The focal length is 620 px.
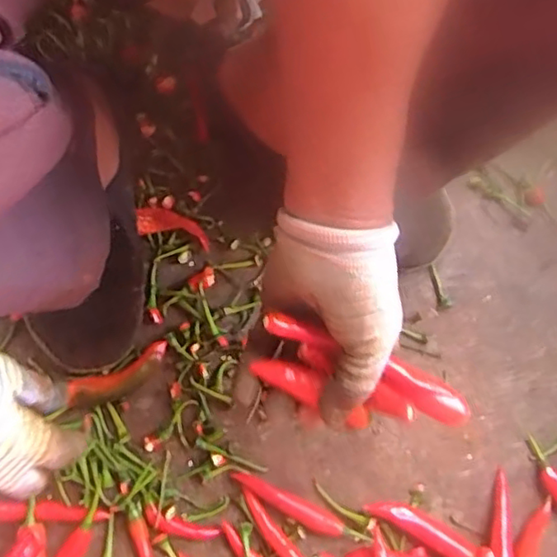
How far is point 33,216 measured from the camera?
36.1 centimetres

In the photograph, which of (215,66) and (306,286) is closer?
(306,286)

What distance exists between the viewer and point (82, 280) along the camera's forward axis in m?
0.406

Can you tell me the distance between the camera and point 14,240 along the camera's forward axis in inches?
13.34

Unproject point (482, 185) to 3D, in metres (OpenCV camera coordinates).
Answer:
(0.183, -0.085, 0.559)

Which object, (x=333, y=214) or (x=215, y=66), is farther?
(x=215, y=66)

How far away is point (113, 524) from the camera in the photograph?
0.507 meters

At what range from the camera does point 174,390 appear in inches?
20.53

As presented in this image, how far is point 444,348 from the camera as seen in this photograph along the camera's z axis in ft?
1.752

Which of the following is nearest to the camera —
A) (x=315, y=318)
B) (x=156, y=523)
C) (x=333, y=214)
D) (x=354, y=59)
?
(x=354, y=59)

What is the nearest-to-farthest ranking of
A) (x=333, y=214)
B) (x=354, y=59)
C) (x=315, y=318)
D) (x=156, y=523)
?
(x=354, y=59), (x=333, y=214), (x=315, y=318), (x=156, y=523)

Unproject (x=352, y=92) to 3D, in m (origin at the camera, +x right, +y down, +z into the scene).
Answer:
(0.034, -0.085, 0.278)

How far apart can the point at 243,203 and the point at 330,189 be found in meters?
0.231

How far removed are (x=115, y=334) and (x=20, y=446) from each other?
129 millimetres

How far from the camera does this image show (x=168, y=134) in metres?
0.531

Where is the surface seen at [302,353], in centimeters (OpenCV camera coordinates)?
(1.5, 4.7, 40.2)

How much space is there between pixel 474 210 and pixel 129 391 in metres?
0.335

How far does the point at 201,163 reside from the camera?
0.540 m

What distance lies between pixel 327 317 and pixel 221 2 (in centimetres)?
26.6

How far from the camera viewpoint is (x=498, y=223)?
1.822 feet

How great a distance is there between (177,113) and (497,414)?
0.372 metres

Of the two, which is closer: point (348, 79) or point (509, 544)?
point (348, 79)

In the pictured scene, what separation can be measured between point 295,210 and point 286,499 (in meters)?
0.272
